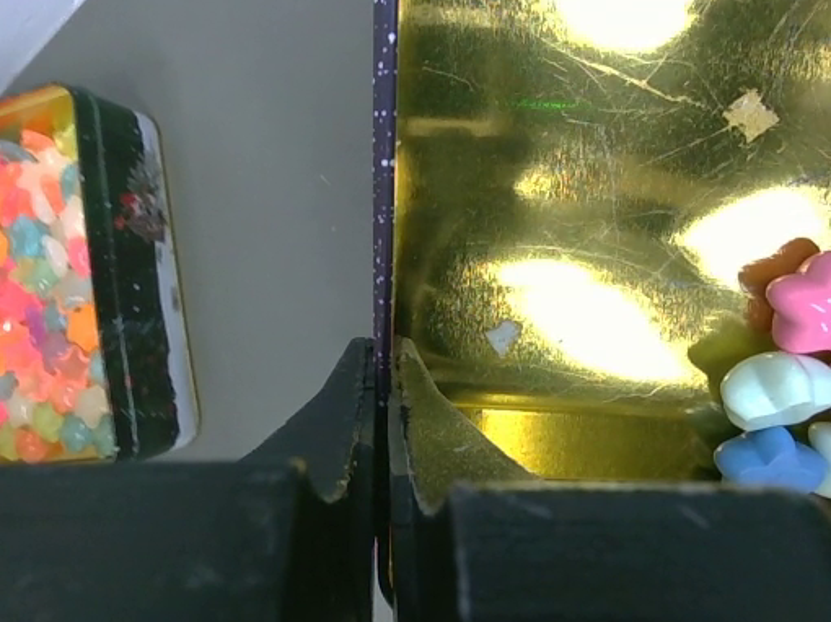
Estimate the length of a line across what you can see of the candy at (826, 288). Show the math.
Physical size ≈ 2.7 cm
Opposite edges: (826, 251), (826, 352)
Size in pixels = 352 - 251 = 101 px
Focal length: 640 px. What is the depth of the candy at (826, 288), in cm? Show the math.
Depth = focal length × physical size / size in pixels = 640 × 2.7 / 101 = 17.1 cm
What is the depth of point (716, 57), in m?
0.157
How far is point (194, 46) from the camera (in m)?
0.317
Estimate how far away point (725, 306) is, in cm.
17.2
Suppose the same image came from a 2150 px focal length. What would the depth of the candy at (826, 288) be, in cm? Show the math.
Depth = focal length × physical size / size in pixels = 2150 × 2.7 / 101 = 57.5 cm
